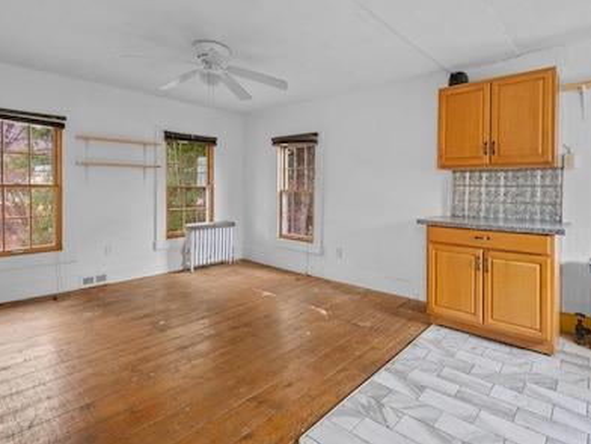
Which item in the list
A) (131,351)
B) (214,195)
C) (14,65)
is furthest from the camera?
(214,195)

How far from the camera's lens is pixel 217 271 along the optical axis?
553 centimetres

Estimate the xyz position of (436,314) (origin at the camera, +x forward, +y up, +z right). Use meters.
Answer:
(3.26, -0.82, 1.30)

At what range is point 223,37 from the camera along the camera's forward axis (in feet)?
9.47

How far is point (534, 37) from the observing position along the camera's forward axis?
2.69 metres

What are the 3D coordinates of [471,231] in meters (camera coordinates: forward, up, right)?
(2.97, -0.07, 1.51)

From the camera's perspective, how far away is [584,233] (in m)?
2.89

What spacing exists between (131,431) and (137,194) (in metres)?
3.51

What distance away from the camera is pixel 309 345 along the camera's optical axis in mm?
3006

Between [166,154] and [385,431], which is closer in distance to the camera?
[385,431]

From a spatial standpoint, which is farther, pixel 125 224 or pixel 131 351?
pixel 125 224

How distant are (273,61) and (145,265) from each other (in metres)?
3.30

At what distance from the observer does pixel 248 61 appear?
136 inches

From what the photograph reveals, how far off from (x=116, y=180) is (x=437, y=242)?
4.00m

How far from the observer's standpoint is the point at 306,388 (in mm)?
2400

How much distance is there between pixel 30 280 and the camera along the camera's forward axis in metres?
4.32

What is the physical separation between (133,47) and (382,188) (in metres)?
2.97

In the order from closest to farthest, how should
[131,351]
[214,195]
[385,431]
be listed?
[385,431], [131,351], [214,195]

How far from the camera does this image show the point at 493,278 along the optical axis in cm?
286

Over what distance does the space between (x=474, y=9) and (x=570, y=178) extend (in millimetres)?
1714

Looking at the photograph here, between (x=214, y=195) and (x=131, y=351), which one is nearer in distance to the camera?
(x=131, y=351)

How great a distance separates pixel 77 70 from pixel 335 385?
162 inches

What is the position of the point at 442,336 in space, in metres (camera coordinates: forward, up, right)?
(3.09, -0.96, 1.27)
